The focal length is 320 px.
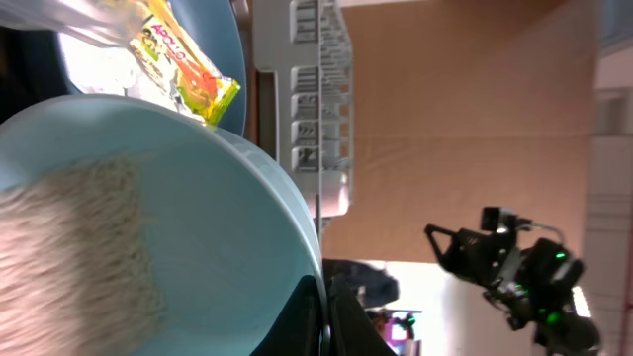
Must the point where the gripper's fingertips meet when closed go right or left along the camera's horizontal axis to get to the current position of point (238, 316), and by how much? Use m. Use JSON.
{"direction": "left", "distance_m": 0.033}

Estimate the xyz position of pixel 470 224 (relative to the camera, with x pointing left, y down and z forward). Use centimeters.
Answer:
(-46.5, 14.3, 98.2)

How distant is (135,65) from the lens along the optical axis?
0.688 feet

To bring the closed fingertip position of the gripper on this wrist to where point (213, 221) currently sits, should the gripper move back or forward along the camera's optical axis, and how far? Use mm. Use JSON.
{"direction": "forward", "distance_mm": 38}

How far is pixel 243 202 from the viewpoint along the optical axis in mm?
126

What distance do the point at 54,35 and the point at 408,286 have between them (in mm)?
3492

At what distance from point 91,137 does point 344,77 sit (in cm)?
86.2

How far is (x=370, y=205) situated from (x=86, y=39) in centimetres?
93.3

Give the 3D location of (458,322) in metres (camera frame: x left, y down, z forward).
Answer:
(-1.365, 1.413, 3.120)

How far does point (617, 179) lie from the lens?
2.798 m

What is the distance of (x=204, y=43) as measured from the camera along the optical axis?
305 mm

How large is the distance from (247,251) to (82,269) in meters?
0.063

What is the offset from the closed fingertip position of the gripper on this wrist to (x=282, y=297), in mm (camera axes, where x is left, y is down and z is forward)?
(14, 14, 35)

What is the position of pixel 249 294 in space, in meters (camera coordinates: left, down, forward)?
(0.029, 0.048, 0.134)

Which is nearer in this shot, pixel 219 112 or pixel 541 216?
pixel 219 112

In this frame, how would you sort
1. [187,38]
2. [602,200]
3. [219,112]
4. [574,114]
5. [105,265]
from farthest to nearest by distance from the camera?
[602,200]
[574,114]
[219,112]
[187,38]
[105,265]

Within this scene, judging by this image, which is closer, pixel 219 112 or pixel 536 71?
pixel 219 112

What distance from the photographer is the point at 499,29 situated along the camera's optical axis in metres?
0.908

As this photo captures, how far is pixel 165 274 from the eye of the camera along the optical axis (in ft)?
0.456

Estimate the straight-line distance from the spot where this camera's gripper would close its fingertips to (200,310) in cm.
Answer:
7.1

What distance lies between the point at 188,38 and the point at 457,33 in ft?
3.004

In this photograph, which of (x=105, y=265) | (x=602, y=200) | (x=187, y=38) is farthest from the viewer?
(x=602, y=200)

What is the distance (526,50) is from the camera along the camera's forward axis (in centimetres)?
89.8

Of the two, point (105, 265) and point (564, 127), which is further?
point (564, 127)

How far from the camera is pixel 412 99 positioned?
98.1cm

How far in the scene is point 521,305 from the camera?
47.8 cm

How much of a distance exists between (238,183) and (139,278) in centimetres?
6.2
